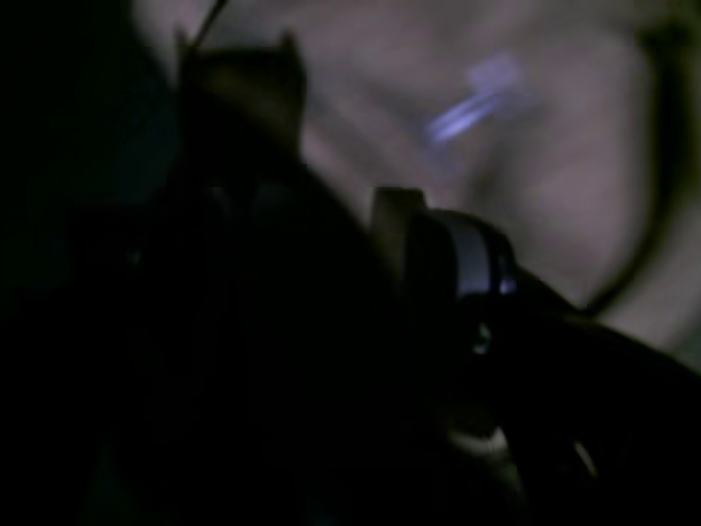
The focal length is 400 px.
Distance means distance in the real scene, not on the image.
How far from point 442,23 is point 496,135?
35 mm

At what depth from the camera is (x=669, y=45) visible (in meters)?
0.118

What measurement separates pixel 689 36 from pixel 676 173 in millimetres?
38

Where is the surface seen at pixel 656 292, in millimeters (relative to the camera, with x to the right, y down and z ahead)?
(88, 9, 122)

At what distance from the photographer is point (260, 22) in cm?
11.3

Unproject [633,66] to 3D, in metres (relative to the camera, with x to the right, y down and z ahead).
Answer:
(0.079, -0.056, 0.119)

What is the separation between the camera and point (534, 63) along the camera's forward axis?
117 millimetres

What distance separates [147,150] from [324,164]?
0.055m

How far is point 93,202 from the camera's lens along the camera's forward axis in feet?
0.386

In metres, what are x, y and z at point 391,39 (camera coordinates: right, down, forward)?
(0.011, -0.064, 0.115)

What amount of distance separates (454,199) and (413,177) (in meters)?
0.013

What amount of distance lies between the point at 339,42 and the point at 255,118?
0.033m

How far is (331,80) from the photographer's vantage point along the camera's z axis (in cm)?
11.6

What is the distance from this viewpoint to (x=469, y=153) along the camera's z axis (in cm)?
11.8

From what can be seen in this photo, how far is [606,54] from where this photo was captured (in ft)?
0.387

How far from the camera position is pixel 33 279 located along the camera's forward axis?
12.0 centimetres

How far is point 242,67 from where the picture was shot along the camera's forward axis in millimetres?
114
